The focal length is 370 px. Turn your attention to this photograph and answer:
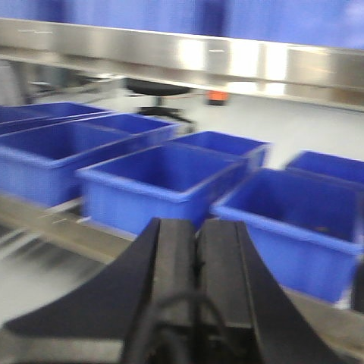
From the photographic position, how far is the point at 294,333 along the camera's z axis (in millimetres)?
72

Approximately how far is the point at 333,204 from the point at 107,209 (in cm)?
75.4

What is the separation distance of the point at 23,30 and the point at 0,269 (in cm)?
87.0

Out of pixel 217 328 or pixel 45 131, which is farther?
pixel 45 131

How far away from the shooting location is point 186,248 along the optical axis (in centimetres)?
10.7

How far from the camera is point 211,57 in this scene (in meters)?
0.772

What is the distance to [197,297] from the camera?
8.8 cm

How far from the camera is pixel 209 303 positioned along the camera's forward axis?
84 millimetres

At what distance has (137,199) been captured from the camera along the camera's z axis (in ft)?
3.297

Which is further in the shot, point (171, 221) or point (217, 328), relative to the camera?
point (171, 221)

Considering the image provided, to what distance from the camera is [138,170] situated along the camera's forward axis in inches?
50.70

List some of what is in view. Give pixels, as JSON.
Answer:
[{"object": "bins", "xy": [159, 182]}]

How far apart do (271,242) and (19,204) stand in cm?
74.6

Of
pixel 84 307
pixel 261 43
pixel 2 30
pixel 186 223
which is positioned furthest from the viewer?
pixel 2 30

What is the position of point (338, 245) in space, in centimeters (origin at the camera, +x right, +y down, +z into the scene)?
(34.2, 13.8, 82.3)

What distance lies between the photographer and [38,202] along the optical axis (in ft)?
3.717

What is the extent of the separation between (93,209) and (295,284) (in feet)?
1.971

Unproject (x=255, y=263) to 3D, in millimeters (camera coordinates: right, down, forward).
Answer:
(19, 21, 99)
